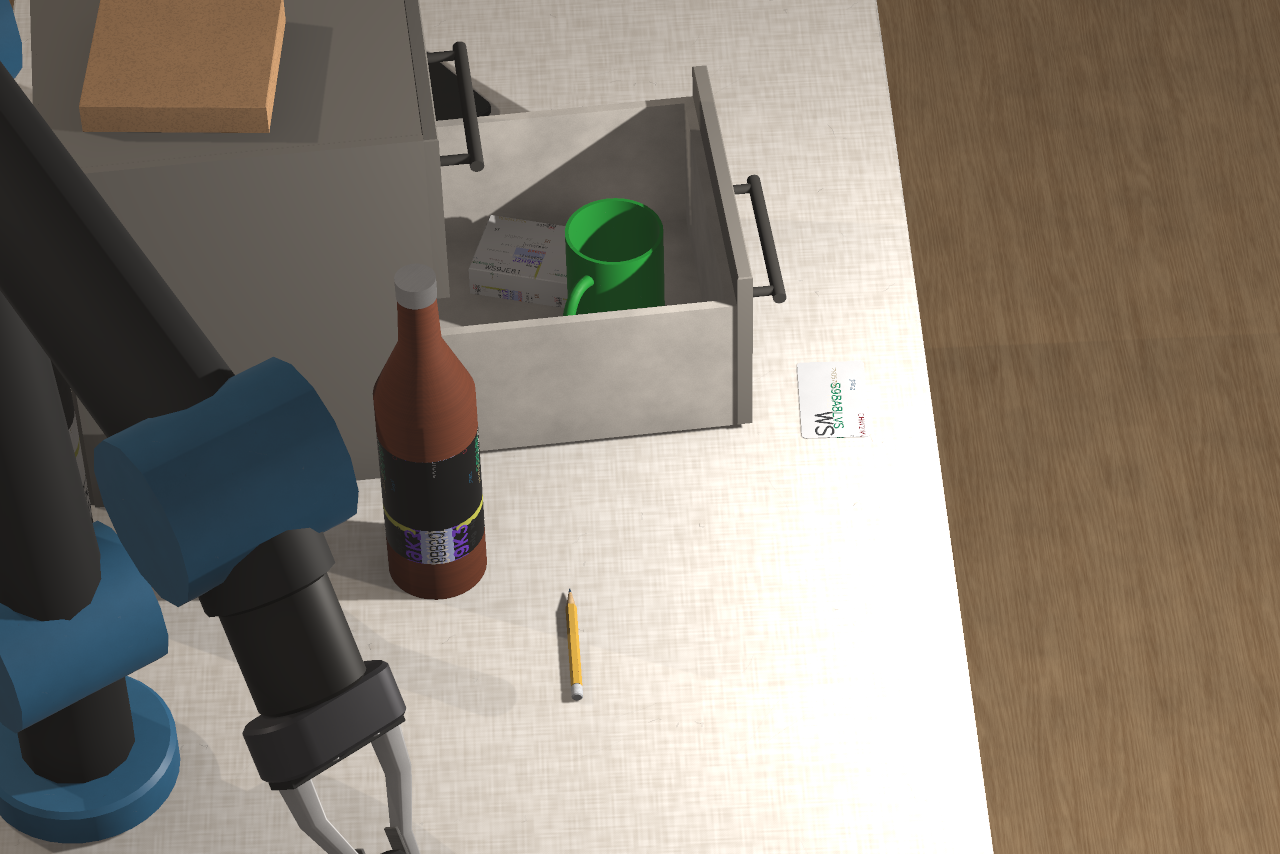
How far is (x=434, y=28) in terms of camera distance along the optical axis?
137.40 inches

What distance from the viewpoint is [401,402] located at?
2.87 metres

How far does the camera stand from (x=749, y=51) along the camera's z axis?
11.351 feet

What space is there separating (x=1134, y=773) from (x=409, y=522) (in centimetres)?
99.8

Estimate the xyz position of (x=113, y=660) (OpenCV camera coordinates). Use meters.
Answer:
(-0.369, 0.163, 2.753)

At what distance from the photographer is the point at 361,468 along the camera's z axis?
121.61 inches

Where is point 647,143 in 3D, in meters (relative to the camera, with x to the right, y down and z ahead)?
(0.006, -0.233, 3.228)

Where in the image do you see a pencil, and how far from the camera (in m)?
(573, 648), 2.958 m

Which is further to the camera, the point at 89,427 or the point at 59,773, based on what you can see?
the point at 89,427

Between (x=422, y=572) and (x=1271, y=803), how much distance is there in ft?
3.38

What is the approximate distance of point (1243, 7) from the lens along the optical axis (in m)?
4.47

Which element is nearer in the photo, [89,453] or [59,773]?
[59,773]

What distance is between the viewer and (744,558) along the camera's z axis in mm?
3031

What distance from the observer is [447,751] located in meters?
2.90

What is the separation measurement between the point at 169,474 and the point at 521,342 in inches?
30.48

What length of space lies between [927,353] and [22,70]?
3.516 ft

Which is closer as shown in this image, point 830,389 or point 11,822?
point 11,822

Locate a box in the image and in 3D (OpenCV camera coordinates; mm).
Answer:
[521, 262], at (-97, -134, 3216)

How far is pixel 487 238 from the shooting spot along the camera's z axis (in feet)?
10.62
